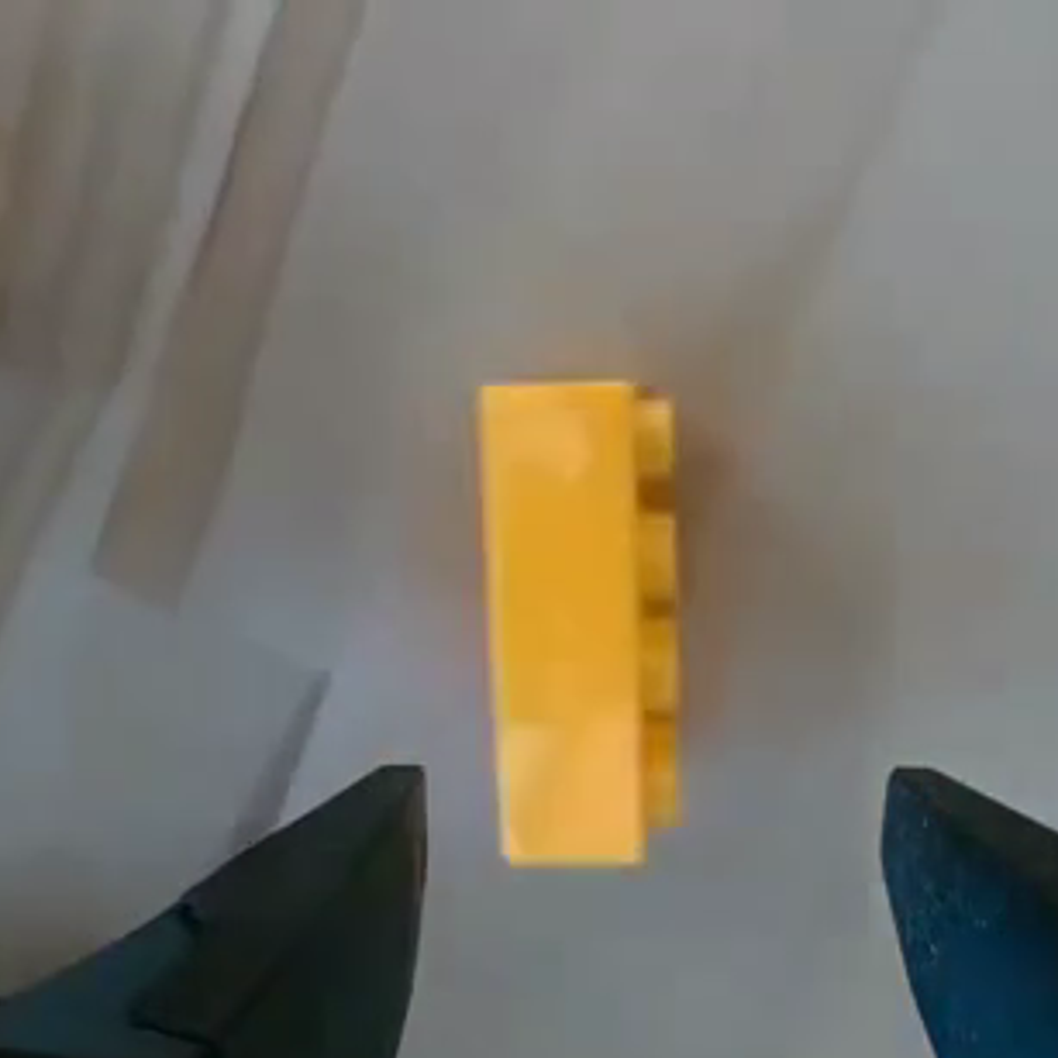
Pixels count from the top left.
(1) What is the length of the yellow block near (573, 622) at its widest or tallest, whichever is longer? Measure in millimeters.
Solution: 67 millimeters
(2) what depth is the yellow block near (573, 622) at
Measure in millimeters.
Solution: 149 millimeters
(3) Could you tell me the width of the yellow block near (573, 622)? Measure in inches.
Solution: 1.1 inches
